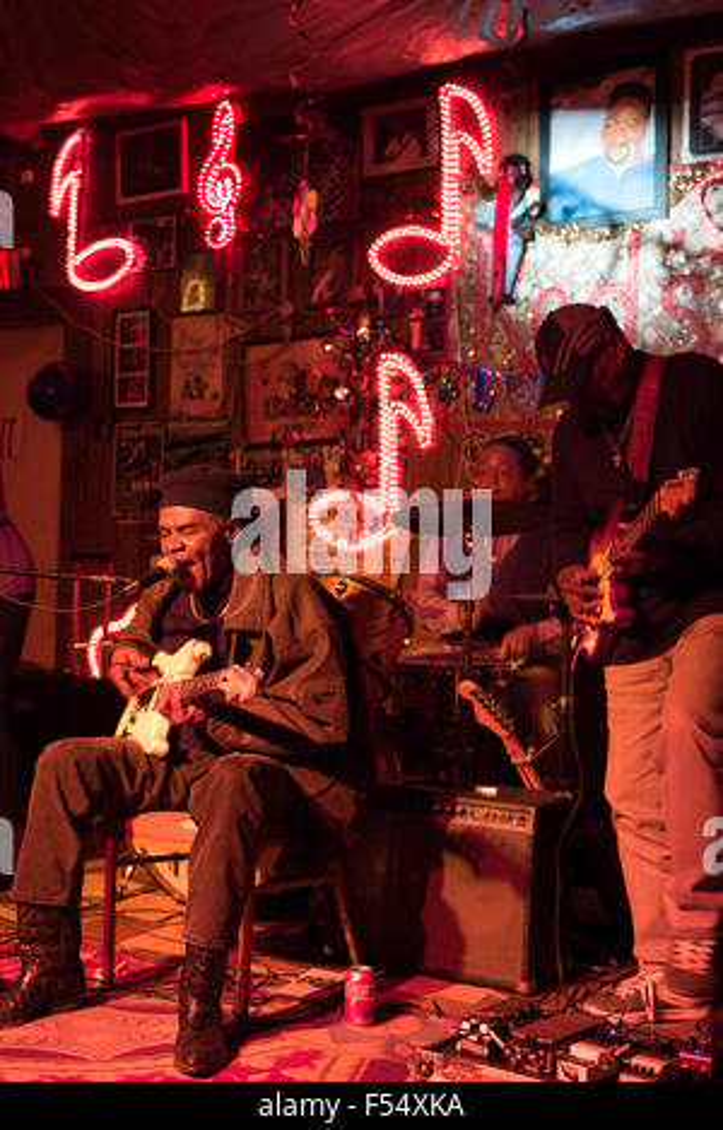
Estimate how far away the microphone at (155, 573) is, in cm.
375.0
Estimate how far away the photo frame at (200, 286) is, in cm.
743.8
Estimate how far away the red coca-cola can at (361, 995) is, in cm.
366.4
